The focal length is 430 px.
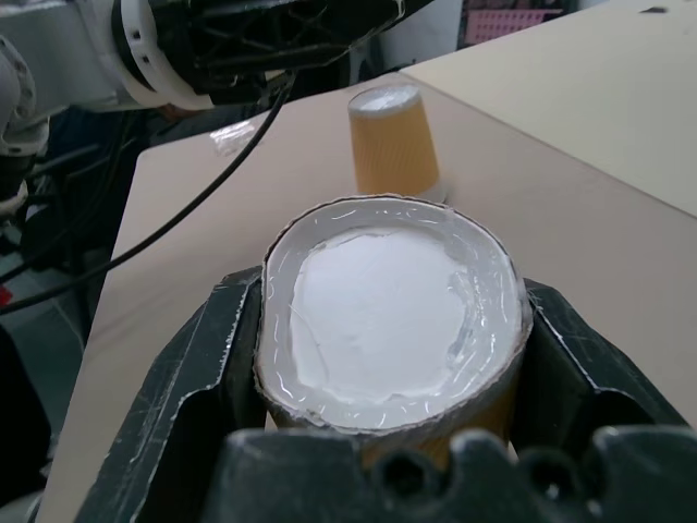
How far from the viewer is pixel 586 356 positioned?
0.062 meters

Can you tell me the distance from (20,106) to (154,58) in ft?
0.294

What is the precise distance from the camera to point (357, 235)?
9.6cm

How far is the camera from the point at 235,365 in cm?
6.4

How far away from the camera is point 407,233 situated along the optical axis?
94mm

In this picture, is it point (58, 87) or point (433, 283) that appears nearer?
point (433, 283)

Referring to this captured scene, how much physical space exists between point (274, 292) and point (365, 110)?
23.9 cm

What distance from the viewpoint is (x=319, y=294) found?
85mm

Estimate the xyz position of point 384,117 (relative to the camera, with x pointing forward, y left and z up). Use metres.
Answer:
(0.291, -0.029, 0.098)

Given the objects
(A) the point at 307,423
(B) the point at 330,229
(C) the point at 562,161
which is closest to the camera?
(A) the point at 307,423

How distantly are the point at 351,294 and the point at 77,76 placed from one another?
190 millimetres

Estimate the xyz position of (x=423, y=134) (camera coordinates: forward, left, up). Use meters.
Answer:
(0.301, -0.056, 0.089)

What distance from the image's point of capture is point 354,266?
3.51 inches

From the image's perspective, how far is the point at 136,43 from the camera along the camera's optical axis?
0.549 feet

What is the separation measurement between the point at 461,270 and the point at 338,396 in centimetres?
3.5

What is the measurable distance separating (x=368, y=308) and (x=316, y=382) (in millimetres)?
18

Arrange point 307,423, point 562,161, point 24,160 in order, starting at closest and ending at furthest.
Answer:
point 307,423 → point 24,160 → point 562,161

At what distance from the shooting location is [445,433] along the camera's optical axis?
0.211 ft

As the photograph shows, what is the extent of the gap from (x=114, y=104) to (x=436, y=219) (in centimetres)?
18.6

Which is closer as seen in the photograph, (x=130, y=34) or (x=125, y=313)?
(x=130, y=34)

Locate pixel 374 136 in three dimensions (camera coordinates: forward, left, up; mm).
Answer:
(302, -22, 87)

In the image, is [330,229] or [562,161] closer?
[330,229]

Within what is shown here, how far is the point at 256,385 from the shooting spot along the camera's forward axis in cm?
7.1
